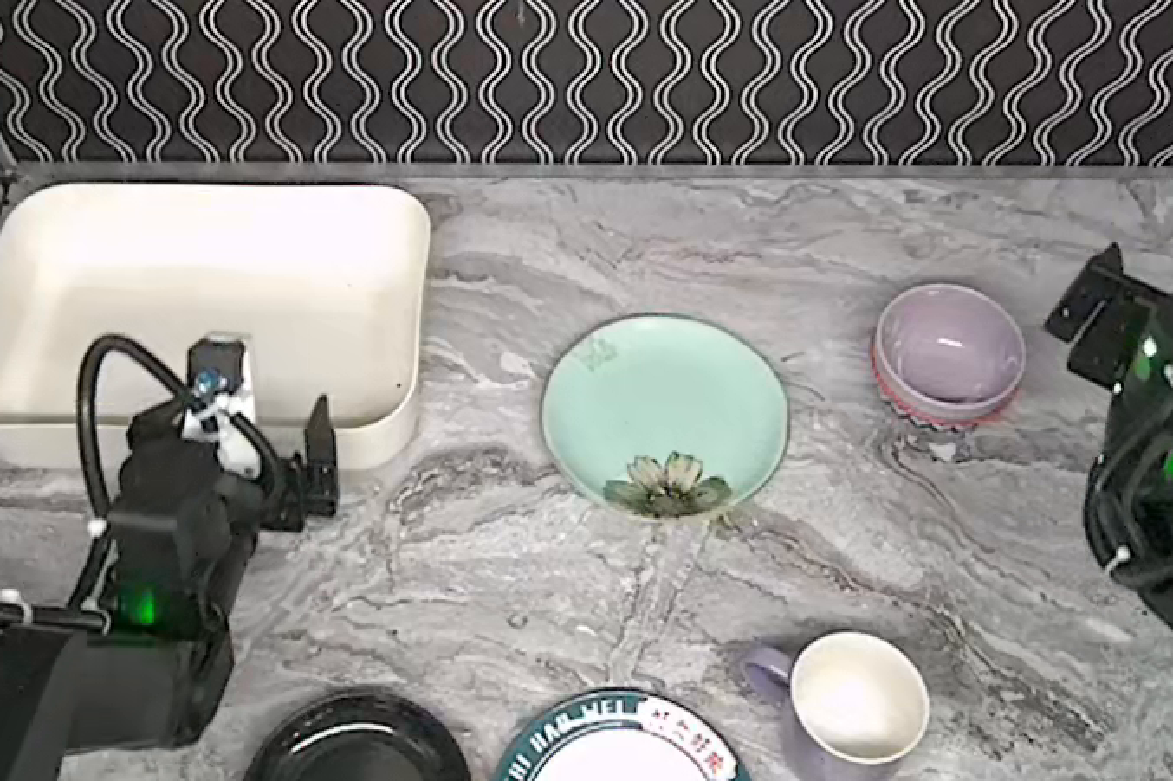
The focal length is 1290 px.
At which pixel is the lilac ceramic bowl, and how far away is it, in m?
(943, 354), 1.047 m
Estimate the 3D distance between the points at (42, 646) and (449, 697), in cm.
45.3
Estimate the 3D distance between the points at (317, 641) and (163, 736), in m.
0.269
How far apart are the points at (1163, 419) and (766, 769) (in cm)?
37.4
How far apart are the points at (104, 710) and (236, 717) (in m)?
0.314
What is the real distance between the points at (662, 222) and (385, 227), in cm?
26.3
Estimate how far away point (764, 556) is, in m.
0.980
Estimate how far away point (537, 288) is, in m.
1.144
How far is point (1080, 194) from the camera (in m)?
1.208
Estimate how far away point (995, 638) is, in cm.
93.9
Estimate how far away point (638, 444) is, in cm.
101.9
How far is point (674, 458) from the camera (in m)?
1.018
